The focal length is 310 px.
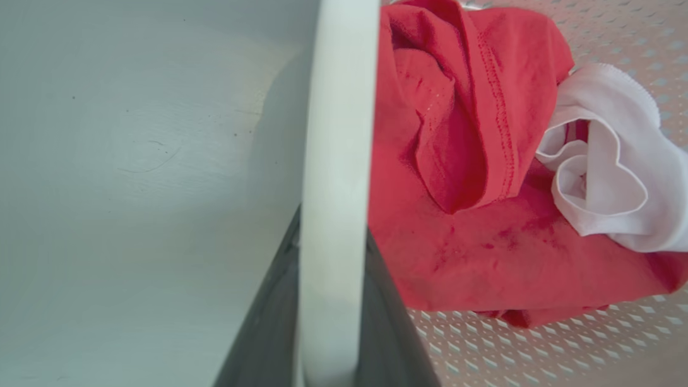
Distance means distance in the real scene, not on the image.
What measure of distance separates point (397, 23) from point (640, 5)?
14.7cm

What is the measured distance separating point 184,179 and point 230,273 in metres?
0.068

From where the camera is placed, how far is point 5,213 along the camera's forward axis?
0.513 ft

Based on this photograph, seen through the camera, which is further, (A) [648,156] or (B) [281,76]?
(B) [281,76]

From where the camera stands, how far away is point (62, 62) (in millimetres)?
165

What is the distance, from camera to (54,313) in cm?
16.5

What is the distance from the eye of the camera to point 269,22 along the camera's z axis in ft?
0.664

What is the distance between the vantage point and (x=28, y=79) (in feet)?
0.522

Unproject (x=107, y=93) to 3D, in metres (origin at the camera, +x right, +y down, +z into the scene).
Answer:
(-0.142, -0.060, 0.173)

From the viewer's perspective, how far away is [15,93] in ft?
0.515

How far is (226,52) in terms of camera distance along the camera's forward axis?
0.195 metres

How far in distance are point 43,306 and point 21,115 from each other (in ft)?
0.369

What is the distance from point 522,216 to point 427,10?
12.7 centimetres

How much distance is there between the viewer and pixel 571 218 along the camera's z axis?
18.3cm

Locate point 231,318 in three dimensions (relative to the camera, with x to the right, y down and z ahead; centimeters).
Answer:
(-7.6, 8.5, 20.1)

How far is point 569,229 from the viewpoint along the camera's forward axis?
0.610 ft

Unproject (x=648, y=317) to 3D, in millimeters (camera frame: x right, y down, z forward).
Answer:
(206, 84, 207)

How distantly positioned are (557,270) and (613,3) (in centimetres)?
15.4

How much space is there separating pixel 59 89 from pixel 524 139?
0.863 ft
